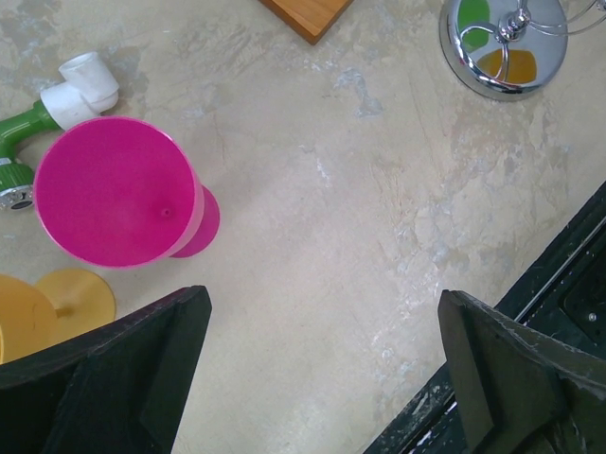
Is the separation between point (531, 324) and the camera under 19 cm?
No

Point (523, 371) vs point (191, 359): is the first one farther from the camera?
No

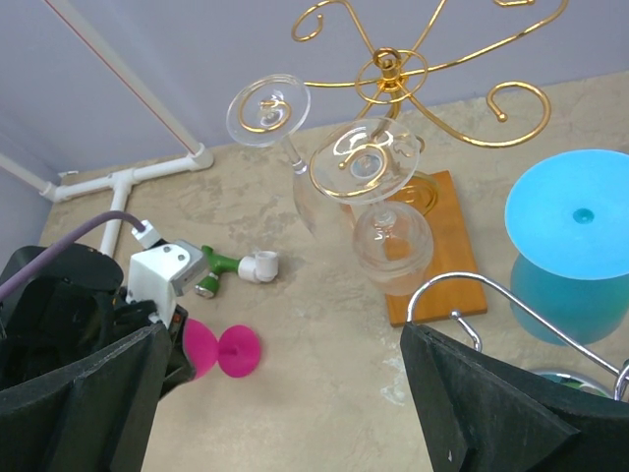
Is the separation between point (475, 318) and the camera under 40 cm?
No

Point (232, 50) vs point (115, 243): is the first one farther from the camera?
No

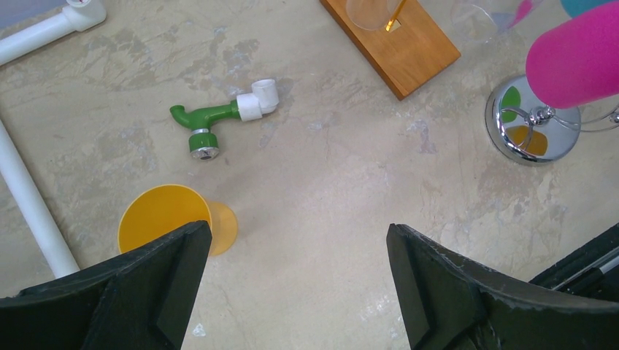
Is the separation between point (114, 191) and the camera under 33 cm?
No

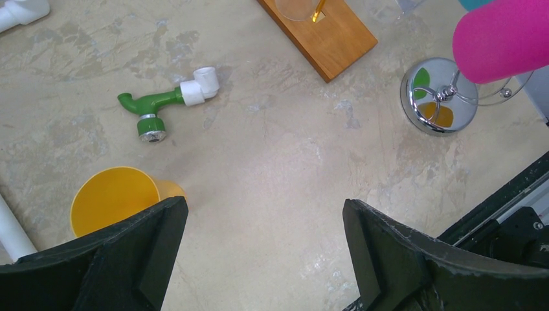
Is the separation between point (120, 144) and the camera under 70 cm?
Yes

